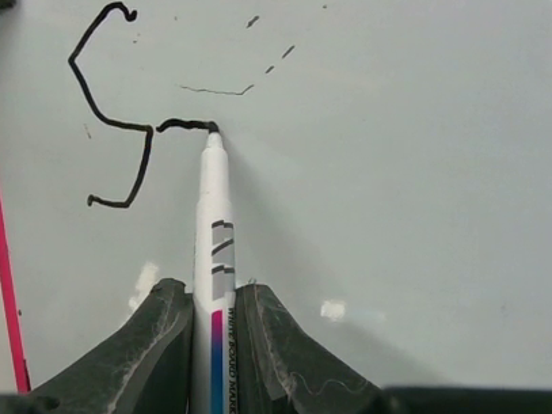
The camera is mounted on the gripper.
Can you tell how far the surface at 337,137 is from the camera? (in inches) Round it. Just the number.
6
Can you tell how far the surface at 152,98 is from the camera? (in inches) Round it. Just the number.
7
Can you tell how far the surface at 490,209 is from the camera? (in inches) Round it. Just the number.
6
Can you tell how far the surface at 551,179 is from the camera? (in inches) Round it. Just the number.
6
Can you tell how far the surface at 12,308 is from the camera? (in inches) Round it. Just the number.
9
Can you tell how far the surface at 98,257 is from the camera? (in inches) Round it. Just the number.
8
